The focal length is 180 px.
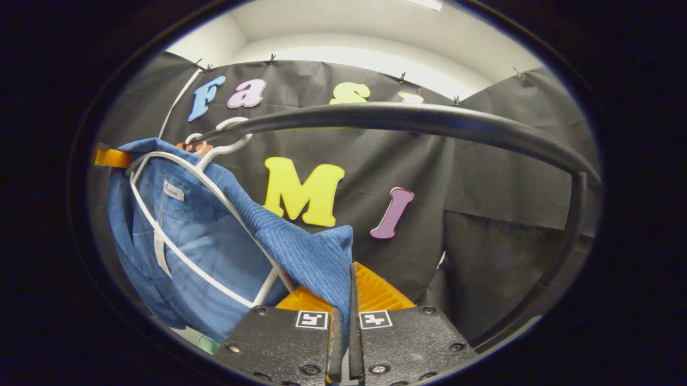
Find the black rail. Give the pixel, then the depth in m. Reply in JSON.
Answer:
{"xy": [408, 118], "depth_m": 0.078}

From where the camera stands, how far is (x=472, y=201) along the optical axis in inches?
22.70

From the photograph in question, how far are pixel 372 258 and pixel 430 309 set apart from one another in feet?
2.444

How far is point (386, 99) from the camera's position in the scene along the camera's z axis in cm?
73.5

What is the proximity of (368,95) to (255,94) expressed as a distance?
590mm

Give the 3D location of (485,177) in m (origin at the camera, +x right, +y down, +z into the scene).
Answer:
(0.597, -0.097, 0.531)

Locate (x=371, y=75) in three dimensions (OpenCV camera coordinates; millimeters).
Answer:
(157, -786, 729)

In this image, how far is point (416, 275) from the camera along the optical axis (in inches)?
29.52

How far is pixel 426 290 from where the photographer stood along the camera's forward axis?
0.719 meters

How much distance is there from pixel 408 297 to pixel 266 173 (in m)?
1.025

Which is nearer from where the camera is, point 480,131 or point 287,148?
point 480,131

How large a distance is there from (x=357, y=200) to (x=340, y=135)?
338mm

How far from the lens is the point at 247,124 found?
14.0 cm

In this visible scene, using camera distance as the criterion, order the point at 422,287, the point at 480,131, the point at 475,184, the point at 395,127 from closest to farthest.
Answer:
1. the point at 480,131
2. the point at 395,127
3. the point at 475,184
4. the point at 422,287

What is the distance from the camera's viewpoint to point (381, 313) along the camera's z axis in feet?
0.205

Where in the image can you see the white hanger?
[163,232]

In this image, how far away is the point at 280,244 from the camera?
0.116 m

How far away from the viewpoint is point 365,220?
0.732m
